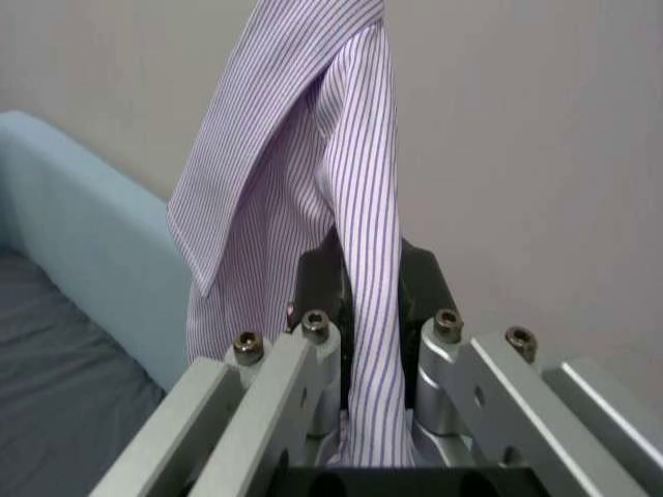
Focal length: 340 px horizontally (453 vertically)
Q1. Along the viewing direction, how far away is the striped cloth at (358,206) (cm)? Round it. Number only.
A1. 12

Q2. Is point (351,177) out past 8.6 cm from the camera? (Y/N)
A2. Y

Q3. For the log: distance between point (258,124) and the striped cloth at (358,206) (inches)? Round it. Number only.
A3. 2

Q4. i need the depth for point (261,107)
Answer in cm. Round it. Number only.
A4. 14

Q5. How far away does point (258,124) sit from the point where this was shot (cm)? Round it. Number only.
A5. 14

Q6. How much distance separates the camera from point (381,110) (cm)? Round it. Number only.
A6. 13

